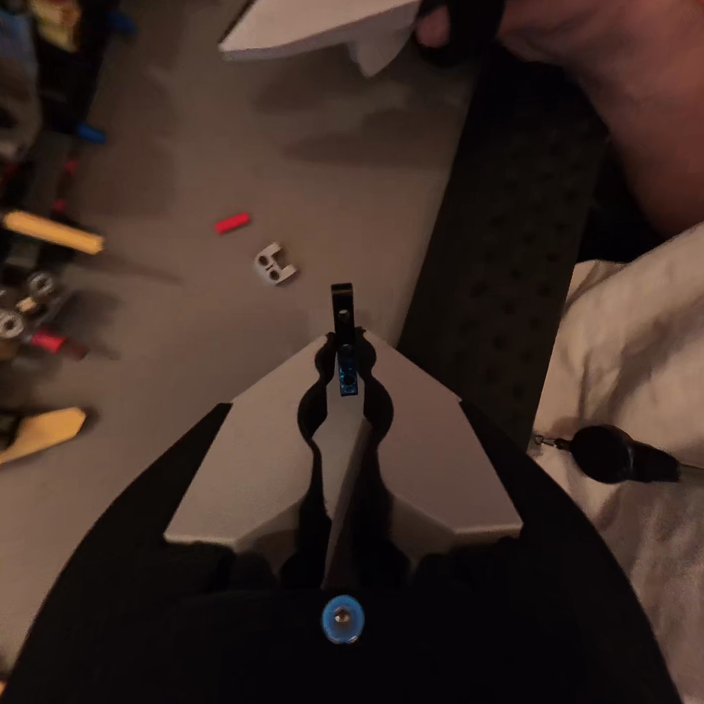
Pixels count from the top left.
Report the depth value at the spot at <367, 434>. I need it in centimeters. 19.4 cm
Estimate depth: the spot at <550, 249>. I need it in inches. 8.8 in
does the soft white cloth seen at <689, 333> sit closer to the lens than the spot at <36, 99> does No
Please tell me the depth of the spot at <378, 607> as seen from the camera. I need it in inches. 1.9 in
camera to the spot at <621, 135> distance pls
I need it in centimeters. 24.8 cm
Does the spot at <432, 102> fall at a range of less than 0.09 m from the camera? No
